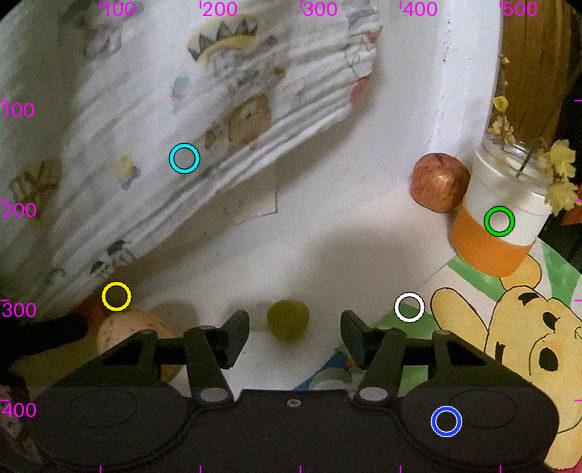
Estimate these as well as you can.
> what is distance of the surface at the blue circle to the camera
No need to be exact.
Approximately 4 cm.
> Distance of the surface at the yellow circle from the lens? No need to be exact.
About 17 cm.
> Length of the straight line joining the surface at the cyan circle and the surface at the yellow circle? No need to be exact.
About 12 cm.
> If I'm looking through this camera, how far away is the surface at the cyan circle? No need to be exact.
About 13 cm from the camera.
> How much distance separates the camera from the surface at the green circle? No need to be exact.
Its depth is about 16 cm.
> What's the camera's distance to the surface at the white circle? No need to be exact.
I'd say 18 cm.
